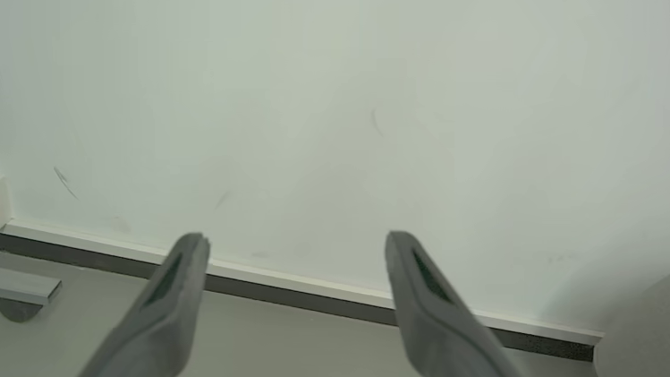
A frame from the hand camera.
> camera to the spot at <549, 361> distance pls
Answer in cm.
Maybe 80.9 centimeters.
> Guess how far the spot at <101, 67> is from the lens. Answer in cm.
58.1 centimeters or so.
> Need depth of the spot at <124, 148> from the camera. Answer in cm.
Looks like 63.5 centimeters.
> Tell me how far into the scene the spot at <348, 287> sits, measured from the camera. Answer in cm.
75.8 centimeters.
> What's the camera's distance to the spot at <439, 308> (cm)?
Its depth is about 8.3 centimeters.
